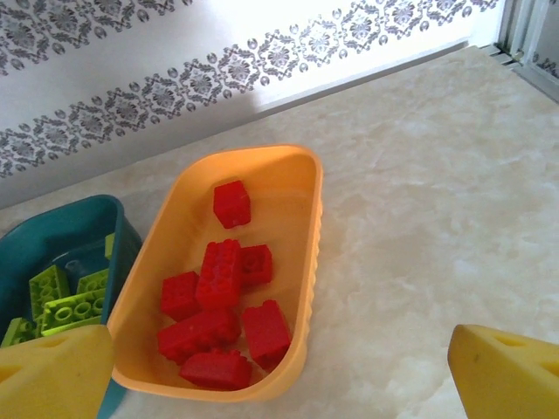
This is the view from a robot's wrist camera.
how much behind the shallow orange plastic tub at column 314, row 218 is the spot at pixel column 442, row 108 ~14.2 cm
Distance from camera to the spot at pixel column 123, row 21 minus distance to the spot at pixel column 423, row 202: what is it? ~7.5 cm
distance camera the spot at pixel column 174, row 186 ~36.5 cm
